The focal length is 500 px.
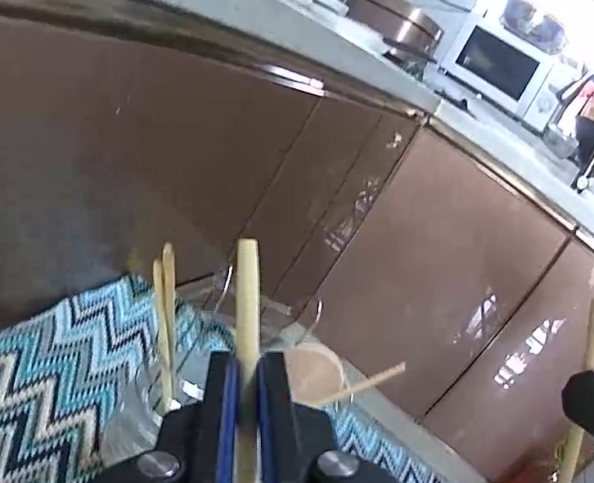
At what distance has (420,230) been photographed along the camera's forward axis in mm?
1214

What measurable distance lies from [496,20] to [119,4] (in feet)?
5.149

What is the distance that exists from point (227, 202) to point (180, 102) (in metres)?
0.210

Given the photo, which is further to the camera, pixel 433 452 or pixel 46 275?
pixel 433 452

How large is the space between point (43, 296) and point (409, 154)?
958 mm

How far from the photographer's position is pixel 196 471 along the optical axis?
0.078m

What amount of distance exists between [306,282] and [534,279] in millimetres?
557

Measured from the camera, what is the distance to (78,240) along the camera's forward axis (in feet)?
1.419

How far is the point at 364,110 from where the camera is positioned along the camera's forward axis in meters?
0.808

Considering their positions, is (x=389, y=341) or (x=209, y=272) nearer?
(x=209, y=272)

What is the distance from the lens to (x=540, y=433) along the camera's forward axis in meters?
1.128

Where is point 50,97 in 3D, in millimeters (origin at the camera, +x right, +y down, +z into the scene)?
(-168, -99, 306)

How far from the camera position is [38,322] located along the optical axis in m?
0.410

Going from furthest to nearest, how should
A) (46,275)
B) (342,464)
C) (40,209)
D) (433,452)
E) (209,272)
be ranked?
(433,452) → (209,272) → (46,275) → (40,209) → (342,464)

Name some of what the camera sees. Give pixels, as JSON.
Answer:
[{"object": "pale wooden chopstick", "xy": [249, 286]}]

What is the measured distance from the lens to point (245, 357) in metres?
0.124

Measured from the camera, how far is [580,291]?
1.052m

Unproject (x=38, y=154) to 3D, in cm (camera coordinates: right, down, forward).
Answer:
(-18.8, -6.4, 32.9)
